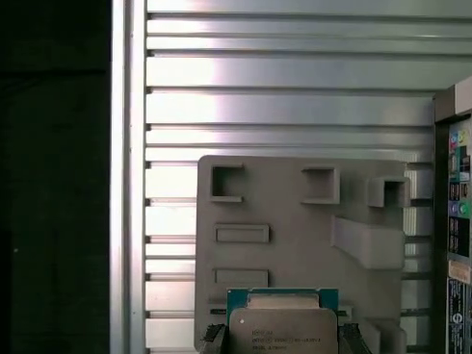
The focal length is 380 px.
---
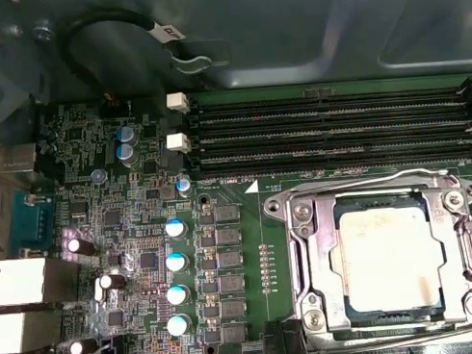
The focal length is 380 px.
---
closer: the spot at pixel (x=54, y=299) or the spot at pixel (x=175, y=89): The spot at pixel (x=54, y=299).
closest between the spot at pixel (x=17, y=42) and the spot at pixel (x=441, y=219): The spot at pixel (x=17, y=42).
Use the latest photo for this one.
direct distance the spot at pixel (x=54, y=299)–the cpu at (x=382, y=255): 13.7 cm.
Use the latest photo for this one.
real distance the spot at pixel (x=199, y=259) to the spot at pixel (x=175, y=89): 8.7 cm.
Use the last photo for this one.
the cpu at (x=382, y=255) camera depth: 16.2 cm.
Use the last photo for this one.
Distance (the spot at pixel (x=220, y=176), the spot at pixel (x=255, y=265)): 4.5 cm.
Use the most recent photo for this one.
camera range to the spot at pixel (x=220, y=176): 18.3 cm.
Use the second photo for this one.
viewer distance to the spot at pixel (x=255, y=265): 17.2 cm.
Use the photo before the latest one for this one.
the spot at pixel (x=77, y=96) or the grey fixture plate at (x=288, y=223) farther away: The spot at pixel (x=77, y=96).
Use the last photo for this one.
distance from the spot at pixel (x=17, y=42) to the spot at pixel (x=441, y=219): 18.5 cm.
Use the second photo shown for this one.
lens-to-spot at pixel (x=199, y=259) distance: 17.4 cm.
